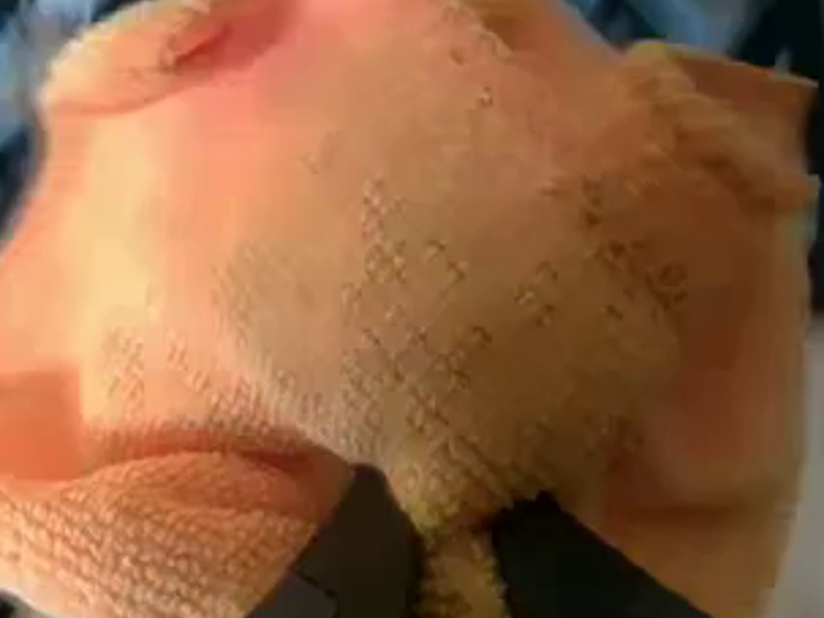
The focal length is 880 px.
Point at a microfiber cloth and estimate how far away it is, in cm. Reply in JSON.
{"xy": [403, 243], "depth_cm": 9.3}
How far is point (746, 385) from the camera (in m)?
0.108
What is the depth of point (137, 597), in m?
0.098
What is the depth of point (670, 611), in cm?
6.7
